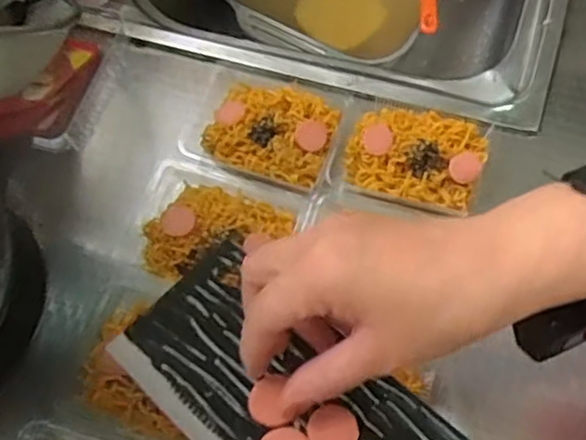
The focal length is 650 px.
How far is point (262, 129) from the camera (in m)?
0.490
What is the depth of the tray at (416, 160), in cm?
48.8
